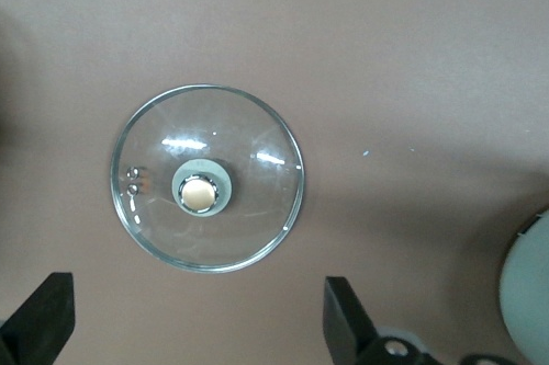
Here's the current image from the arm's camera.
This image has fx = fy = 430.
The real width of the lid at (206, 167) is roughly 10 in.
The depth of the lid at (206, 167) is 20 in.
